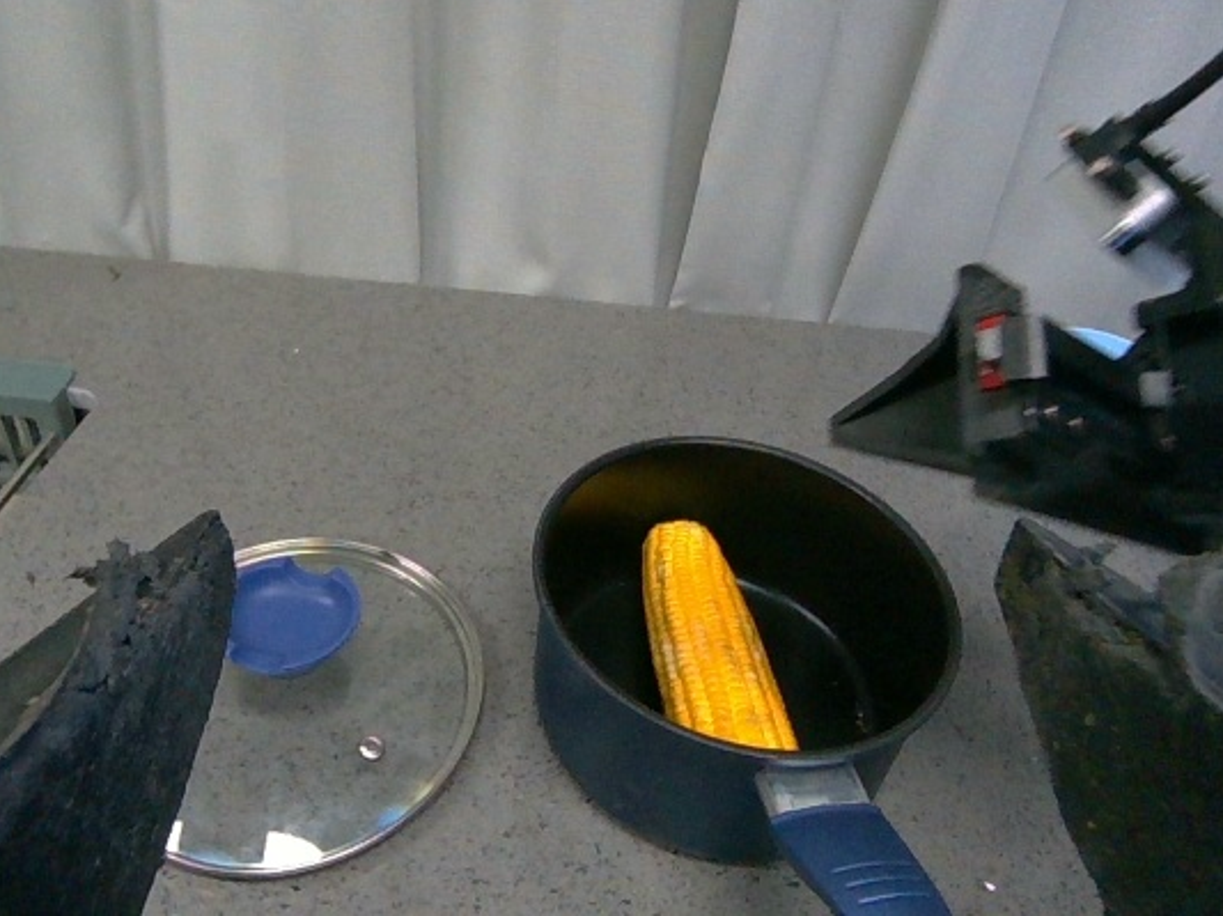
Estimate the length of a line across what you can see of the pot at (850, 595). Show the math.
Physical size ~ 17.7 cm
Opposite edges: (733, 863), (755, 445)
Size in pixels = sqrt((755 - 733)**2 + (863 - 445)**2) = 419 px
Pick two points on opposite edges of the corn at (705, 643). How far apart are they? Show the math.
Physical size ~ 4.6 cm
Opposite edges: (654, 661), (756, 627)
Size in pixels = sqrt((756 - 654)**2 + (661 - 627)**2) = 108 px
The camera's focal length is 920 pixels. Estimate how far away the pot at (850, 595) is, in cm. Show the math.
Distance = focal length * physical size / size in pixels = 920 * 17.7 / 419 = 38.9 cm
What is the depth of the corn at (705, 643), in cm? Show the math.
Distance = focal length * physical size / size in pixels = 920 * 4.6 / 108 = 39.2 cm
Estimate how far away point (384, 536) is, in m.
0.50
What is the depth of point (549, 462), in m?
0.56
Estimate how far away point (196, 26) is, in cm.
63.0
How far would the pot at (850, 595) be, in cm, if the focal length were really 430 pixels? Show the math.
Distance = focal length * physical size / size in pixels = 430 * 17.7 / 419 = 18.2 cm
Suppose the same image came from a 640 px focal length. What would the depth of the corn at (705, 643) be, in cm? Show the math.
Distance = focal length * physical size / size in pixels = 640 * 4.6 / 108 = 27.3 cm
